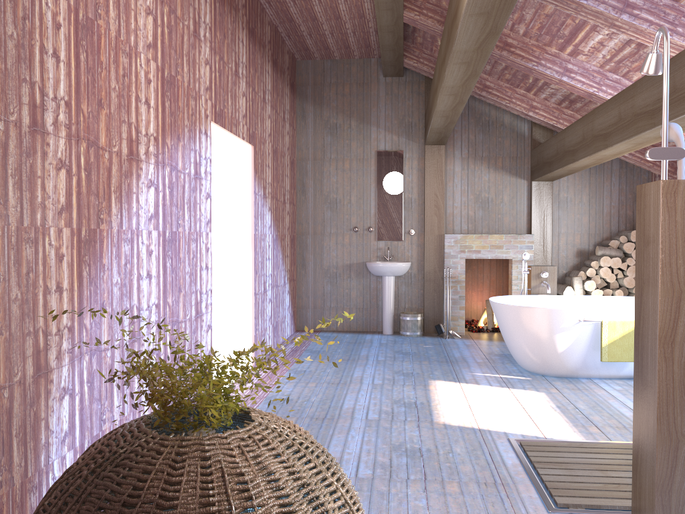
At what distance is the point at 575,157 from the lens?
5.73m

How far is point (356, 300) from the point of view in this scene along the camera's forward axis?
7.98m

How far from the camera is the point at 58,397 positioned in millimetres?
2569

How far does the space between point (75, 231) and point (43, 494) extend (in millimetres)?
1131

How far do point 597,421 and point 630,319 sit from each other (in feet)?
4.36

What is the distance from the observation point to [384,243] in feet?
26.0

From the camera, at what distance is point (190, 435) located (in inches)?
61.9

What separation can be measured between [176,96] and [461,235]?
15.2ft

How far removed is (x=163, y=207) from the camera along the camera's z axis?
366 centimetres

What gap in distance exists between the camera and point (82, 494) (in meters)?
1.37

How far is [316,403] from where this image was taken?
448 cm

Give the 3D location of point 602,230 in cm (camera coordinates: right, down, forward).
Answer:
(335, -34, 765)

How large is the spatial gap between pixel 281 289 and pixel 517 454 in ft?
13.5

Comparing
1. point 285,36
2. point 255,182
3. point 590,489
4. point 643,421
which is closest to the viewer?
point 643,421

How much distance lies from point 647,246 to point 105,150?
2554 millimetres

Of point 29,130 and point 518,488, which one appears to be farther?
point 518,488

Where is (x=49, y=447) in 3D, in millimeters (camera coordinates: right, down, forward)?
(-1237, 803, 2502)

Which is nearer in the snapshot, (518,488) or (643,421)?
(643,421)

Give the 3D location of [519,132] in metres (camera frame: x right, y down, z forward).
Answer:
(2.30, -1.62, 7.71)

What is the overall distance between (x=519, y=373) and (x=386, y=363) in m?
1.26

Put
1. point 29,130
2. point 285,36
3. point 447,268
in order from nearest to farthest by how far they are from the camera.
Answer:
point 29,130
point 285,36
point 447,268

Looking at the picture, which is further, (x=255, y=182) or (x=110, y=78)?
(x=255, y=182)

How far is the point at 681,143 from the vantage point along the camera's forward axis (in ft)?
8.57
